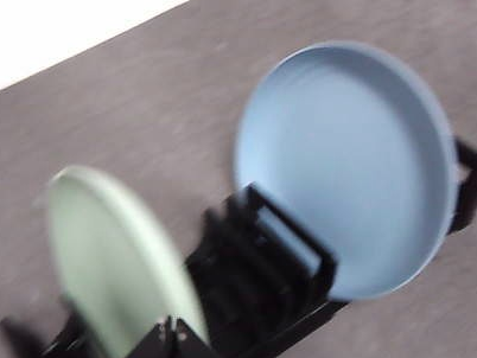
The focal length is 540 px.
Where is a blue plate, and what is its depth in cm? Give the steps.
Location: (345, 139)
Edge pixels: (276, 68), (433, 255)
Span in pixels = sqrt((433 - 276)^2 + (255 - 68)^2) = 244 px
Actual span ≈ 19.6 cm
Depth = focal length * actual span / span in pixels = 540 * 19.6 / 244 = 43.4 cm
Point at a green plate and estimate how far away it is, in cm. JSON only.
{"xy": [123, 277], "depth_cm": 40.9}
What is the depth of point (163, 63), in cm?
70.9
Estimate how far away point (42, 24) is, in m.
0.704
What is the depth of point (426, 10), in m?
0.691
